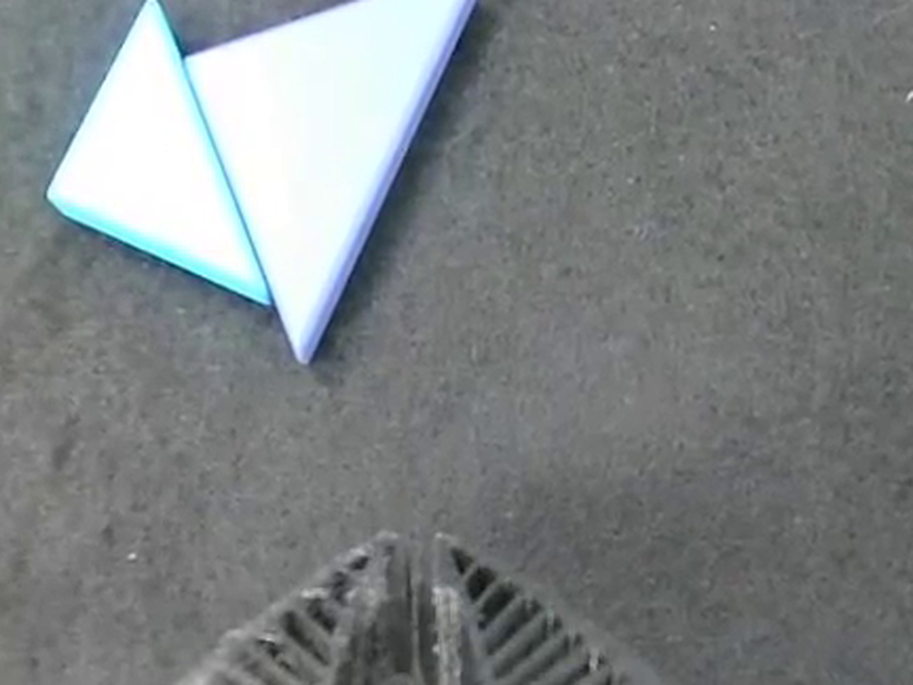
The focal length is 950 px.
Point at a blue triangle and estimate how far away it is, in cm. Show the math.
Location: (153, 157)
Opposite edges: (55, 207), (214, 149)
Size in pixels = sqrt((214 - 55)**2 + (207 - 149)**2) = 169 px
Real size ~ 2.5 cm
Depth = focal length * real size / size in pixels = 950 * 2.5 / 169 = 14.1 cm
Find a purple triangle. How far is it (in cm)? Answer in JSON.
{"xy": [330, 123], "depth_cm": 14.5}
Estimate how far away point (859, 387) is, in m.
0.159
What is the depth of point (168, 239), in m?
0.141
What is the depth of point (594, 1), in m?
0.162
